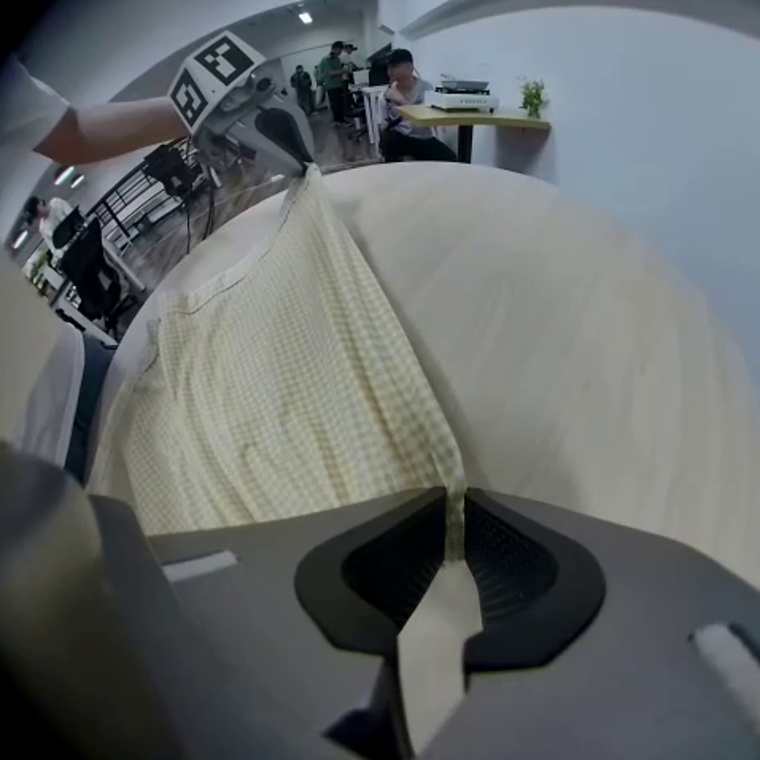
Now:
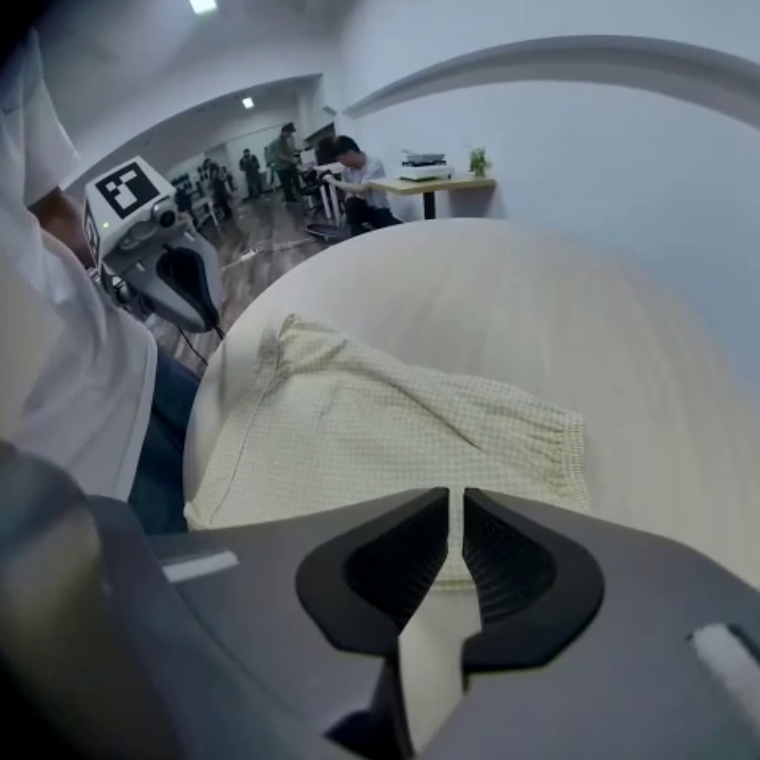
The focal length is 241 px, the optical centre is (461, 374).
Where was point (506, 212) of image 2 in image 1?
[556, 164]
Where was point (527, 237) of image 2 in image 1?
[526, 201]
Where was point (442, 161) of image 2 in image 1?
[485, 90]
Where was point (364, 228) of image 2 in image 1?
[401, 159]
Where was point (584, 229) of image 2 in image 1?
[646, 208]
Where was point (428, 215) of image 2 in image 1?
[461, 154]
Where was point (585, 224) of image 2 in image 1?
[649, 203]
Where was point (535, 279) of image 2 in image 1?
[471, 288]
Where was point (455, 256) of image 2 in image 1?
[373, 226]
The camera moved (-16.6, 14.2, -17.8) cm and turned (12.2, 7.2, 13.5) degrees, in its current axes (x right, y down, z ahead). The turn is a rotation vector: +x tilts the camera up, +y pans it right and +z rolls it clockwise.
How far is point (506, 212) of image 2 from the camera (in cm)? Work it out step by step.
In image 1: (556, 164)
Lens distortion: too large to triangulate
Estimated depth ≈ 124.8 cm
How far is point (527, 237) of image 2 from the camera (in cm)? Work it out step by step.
In image 1: (526, 201)
Lens distortion: too large to triangulate
Estimated depth ≈ 55.3 cm
